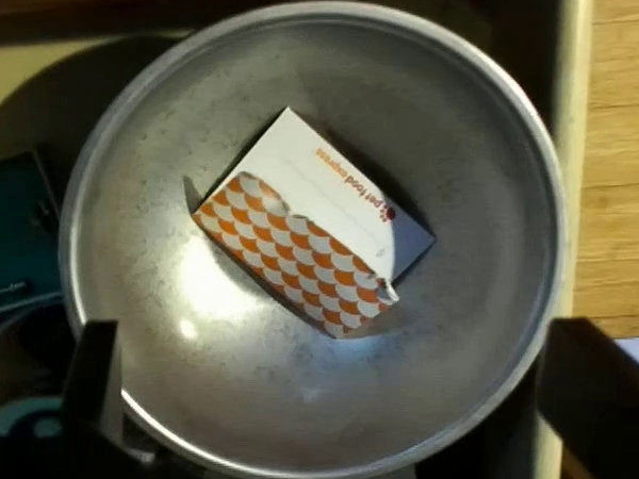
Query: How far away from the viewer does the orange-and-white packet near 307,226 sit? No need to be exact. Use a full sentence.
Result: The camera is separated from the orange-and-white packet near 307,226 by 34 centimetres.
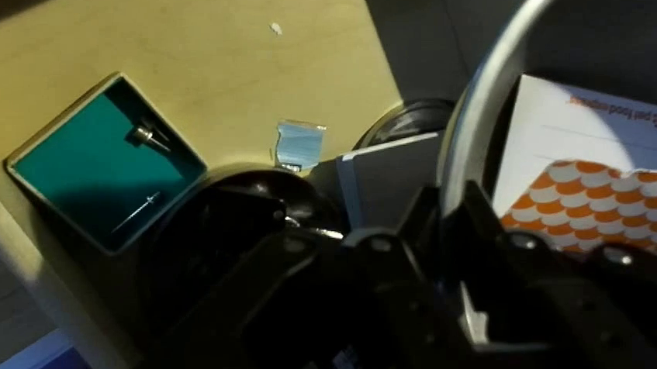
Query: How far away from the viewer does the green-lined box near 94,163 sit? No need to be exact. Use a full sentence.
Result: The camera is separated from the green-lined box near 94,163 by 29 centimetres.
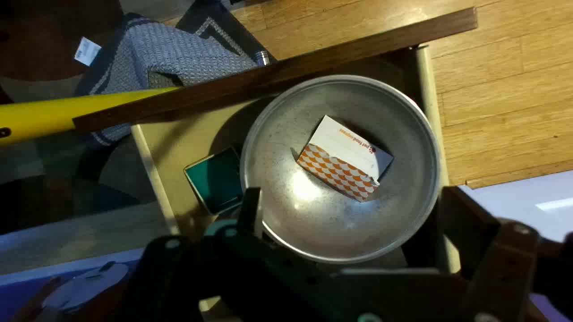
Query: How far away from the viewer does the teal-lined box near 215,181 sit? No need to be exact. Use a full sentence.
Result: The camera is separated from the teal-lined box near 215,181 by 41 centimetres.
